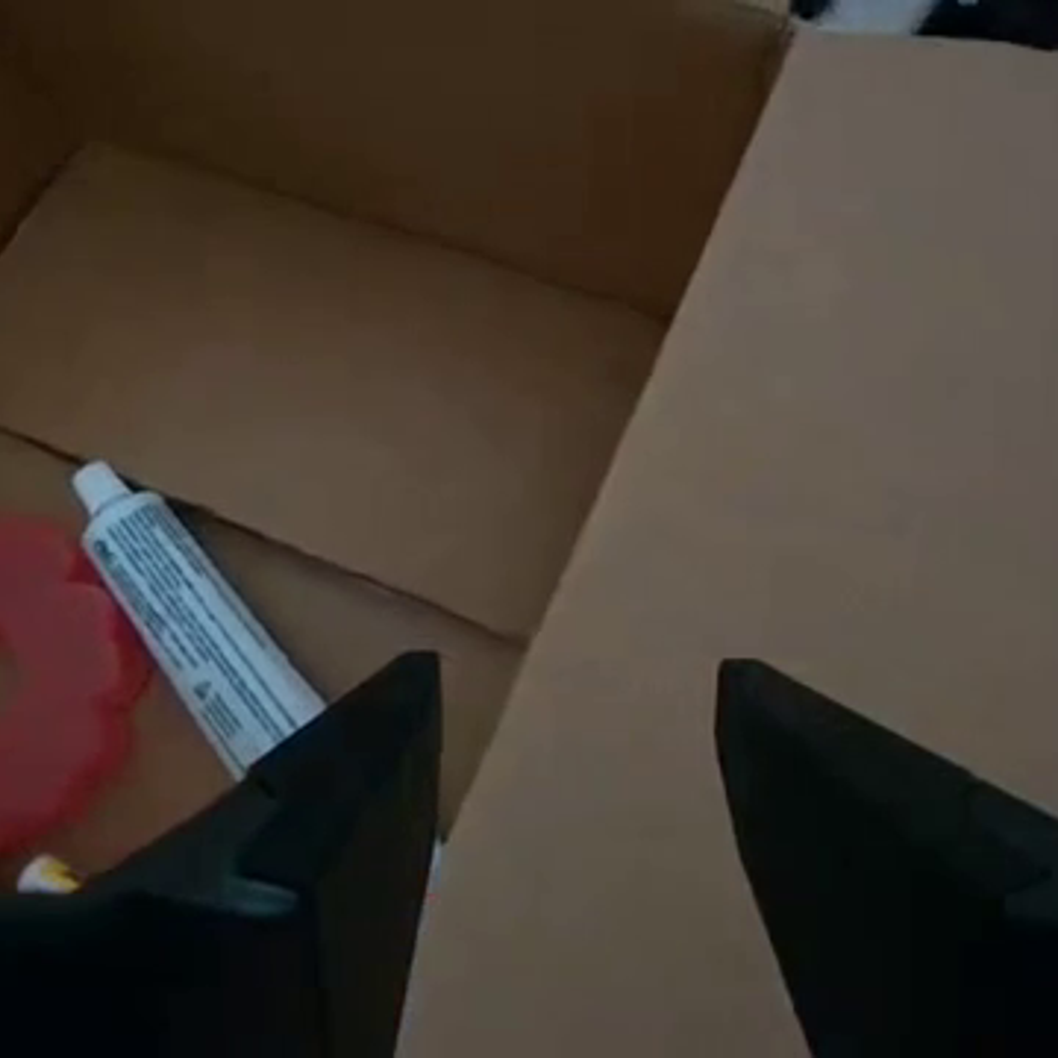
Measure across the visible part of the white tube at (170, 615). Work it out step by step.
True span ~ 3.5 cm
Opposite edges: (142, 638), (223, 574)
Span in the image = sqrt((223 - 142)**2 + (638 - 574)**2) = 103 px
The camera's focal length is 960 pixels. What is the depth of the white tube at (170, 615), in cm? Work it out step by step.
Distance from the camera = focal length * true span / span in the image = 960 * 3.5 / 103 = 32.6 cm
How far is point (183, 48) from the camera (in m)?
0.349
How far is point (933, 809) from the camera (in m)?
0.070
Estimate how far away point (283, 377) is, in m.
0.379
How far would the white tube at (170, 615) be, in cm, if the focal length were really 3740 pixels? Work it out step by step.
Distance from the camera = focal length * true span / span in the image = 3740 * 3.5 / 103 = 127.1 cm
